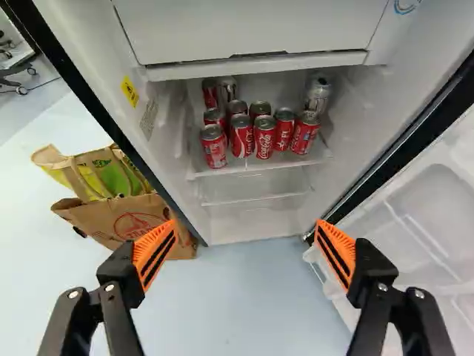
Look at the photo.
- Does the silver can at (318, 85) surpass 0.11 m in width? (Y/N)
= N
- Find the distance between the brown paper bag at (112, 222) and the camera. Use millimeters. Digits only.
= 563
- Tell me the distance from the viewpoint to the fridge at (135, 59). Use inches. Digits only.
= 9.1
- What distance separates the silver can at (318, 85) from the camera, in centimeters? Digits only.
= 39.3
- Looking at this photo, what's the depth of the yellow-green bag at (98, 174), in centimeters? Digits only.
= 72.0
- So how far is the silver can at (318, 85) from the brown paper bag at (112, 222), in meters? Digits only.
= 0.701
